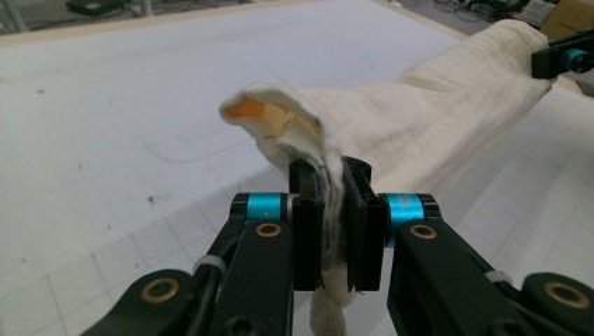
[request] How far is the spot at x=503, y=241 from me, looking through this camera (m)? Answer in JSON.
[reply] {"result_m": 0.202}
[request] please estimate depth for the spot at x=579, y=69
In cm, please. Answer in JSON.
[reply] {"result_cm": 23.3}
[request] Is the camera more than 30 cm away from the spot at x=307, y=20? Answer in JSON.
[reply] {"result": true}
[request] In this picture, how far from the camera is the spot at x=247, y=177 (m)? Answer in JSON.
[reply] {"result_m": 0.210}
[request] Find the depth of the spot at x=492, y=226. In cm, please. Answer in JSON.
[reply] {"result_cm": 21.1}
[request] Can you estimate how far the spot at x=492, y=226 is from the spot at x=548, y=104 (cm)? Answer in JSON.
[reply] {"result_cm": 24.7}
